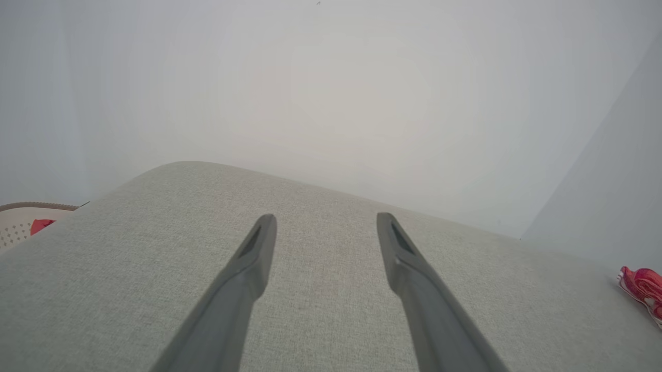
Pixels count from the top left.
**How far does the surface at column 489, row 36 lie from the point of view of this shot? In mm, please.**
561 millimetres.

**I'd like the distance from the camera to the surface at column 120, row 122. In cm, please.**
66.9 centimetres.

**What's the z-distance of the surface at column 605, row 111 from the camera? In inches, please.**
24.6 inches.

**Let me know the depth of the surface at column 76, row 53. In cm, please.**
59.2 centimetres.

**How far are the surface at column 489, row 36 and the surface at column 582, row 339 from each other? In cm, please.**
61.0 centimetres.

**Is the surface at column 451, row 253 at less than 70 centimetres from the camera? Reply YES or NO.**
YES.

